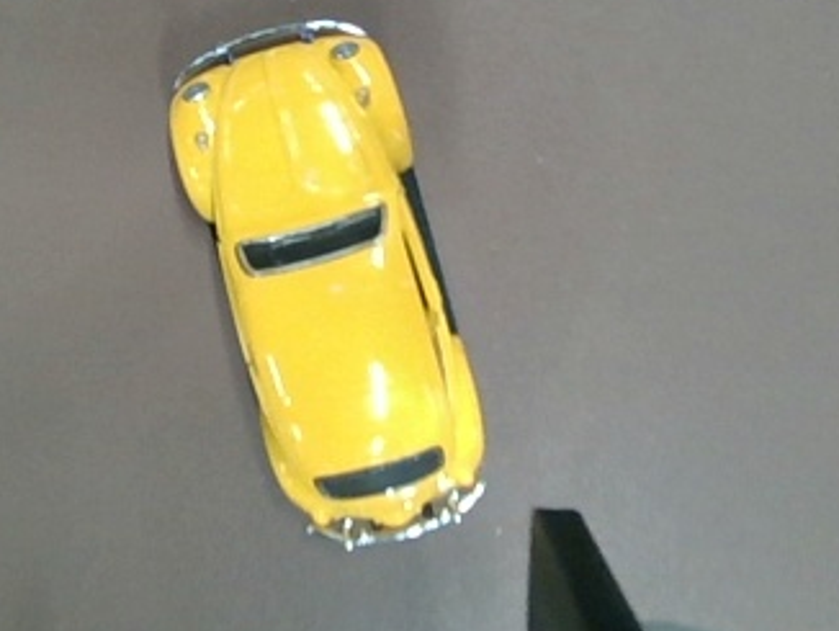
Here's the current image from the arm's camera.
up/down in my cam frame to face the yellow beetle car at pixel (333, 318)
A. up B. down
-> A
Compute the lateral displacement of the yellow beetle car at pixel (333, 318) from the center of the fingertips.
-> 1.2cm right
